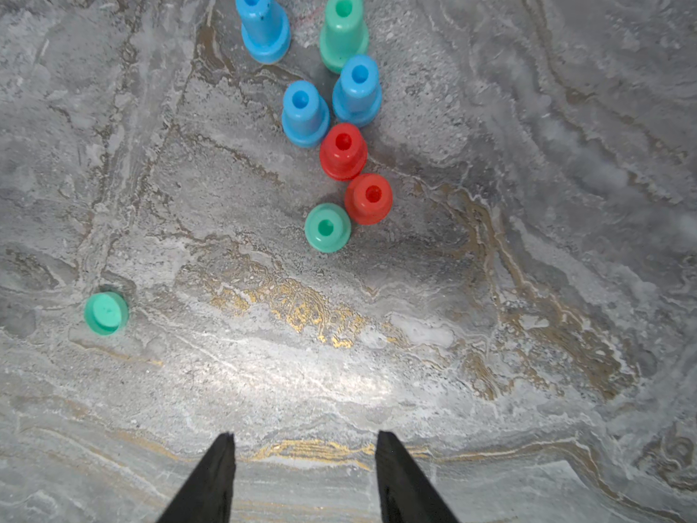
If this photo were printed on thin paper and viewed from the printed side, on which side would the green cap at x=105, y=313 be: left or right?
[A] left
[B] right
A
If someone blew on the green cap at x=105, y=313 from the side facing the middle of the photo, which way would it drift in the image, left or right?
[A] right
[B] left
B
